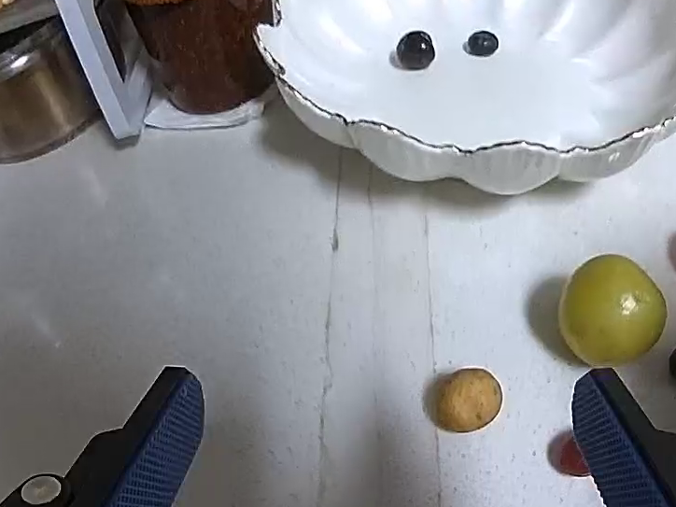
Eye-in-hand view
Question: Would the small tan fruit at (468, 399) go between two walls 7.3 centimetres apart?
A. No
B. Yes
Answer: B. Yes

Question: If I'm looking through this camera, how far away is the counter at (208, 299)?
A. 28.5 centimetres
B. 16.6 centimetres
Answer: A. 28.5 centimetres

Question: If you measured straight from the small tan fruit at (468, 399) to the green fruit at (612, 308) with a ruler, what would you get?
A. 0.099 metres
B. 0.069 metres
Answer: B. 0.069 metres

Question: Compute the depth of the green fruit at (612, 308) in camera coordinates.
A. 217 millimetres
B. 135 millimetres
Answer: A. 217 millimetres

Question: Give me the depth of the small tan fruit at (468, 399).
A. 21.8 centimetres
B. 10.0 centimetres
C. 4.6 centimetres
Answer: A. 21.8 centimetres

